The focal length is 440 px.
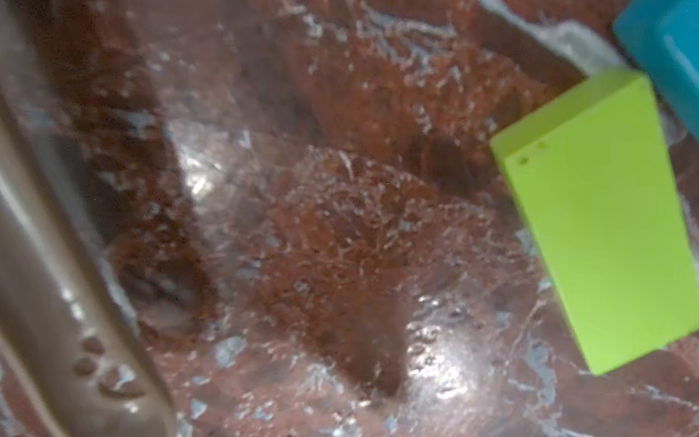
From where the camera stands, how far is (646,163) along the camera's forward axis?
0.067 metres

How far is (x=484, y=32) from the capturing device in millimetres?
74

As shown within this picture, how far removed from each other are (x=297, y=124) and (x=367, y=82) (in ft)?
0.047

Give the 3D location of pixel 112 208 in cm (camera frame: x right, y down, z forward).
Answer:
(-4.4, -0.1, 8.9)

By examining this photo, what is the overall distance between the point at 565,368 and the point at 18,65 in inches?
4.76

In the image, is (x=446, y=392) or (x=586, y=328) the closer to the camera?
(x=586, y=328)

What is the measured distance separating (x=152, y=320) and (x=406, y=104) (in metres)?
0.068

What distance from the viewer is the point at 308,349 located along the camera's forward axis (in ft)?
0.326

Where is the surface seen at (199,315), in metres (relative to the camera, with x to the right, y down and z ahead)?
(-0.031, 0.020, 0.097)

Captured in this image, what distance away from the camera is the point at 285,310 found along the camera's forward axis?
0.314 feet

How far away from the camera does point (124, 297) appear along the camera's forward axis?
9.7cm

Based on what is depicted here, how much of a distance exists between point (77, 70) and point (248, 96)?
0.028 meters

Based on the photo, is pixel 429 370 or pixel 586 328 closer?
pixel 586 328

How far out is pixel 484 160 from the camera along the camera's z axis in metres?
0.082

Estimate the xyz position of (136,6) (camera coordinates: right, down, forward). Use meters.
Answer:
(-0.033, -0.030, 0.077)

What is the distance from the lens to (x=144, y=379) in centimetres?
7.8

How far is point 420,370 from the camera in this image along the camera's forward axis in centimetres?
10.0

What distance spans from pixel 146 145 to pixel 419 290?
58 mm

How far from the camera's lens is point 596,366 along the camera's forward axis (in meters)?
0.082

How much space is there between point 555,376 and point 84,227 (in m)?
0.106
